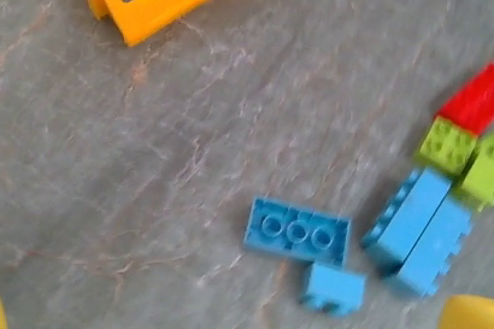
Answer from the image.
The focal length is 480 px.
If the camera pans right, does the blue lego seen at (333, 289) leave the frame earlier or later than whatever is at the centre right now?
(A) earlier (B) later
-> (B) later
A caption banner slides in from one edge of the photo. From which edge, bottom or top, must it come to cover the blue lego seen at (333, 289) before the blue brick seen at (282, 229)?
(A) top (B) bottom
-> (B) bottom
